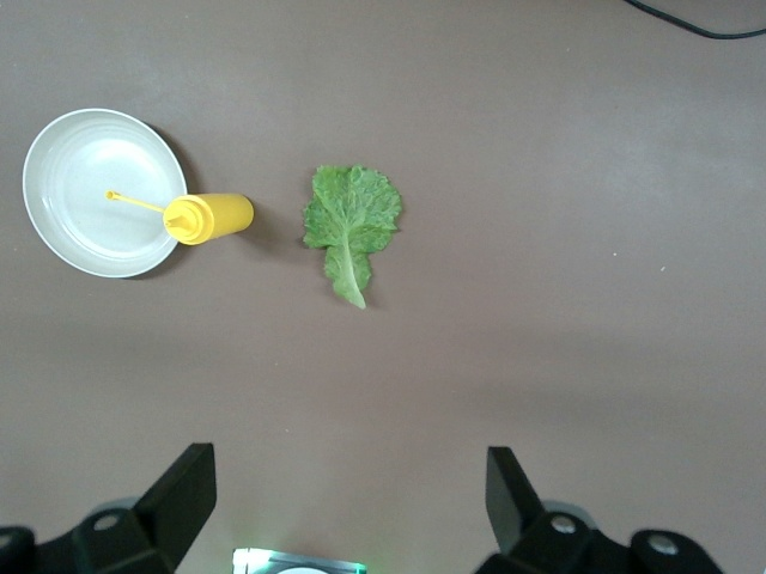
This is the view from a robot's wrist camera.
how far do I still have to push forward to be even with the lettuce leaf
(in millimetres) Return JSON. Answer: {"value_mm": 413}
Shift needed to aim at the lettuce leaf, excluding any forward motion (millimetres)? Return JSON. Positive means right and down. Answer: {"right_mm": -26, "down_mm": -106}
